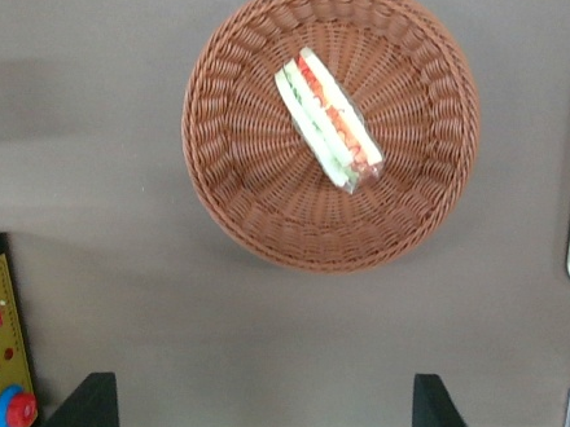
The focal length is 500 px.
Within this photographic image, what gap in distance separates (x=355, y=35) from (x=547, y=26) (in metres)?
0.198

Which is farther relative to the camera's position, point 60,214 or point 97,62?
point 60,214

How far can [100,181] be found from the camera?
583 millimetres

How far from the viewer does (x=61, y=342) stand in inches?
25.56

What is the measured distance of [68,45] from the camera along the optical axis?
54.1 cm

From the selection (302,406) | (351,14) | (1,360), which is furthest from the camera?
(302,406)

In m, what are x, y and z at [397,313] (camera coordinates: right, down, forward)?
(0.138, 0.123, 0.609)

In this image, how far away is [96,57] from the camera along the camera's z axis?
542 mm

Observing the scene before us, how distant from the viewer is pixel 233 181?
0.555 metres

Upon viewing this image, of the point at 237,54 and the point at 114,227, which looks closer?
the point at 237,54

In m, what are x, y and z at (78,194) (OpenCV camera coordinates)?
(-0.238, -0.021, 0.589)

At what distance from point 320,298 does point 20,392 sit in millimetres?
386

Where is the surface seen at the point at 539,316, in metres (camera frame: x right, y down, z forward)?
(0.312, 0.126, 0.598)

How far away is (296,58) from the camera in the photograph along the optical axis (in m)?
0.510

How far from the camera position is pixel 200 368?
64.8 centimetres

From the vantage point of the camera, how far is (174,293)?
61.9 cm

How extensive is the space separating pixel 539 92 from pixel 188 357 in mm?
518

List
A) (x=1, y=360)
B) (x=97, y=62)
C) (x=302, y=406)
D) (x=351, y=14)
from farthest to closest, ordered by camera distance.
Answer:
1. (x=302, y=406)
2. (x=1, y=360)
3. (x=97, y=62)
4. (x=351, y=14)

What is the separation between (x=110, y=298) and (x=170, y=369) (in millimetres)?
120

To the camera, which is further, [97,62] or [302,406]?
[302,406]

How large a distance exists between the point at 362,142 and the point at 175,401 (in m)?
0.441

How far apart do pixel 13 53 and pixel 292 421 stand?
0.550 m

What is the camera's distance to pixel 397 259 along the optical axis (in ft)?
1.929
